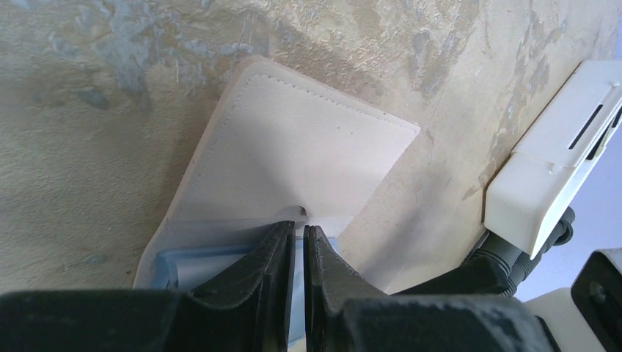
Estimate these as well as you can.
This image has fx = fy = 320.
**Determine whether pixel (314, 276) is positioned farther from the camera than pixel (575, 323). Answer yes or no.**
No

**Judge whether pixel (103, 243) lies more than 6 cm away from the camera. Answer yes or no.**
Yes

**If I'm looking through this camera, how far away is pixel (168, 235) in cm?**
Roughly 11.9 cm.

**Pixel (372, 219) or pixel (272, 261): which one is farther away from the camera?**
Pixel (372, 219), it's more distant.

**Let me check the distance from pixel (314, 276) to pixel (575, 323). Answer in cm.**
Estimated: 16.1 cm.

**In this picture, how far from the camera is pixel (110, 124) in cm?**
Approximately 9.3 cm.

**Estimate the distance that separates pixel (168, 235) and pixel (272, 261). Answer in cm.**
Best guess: 4.9 cm.

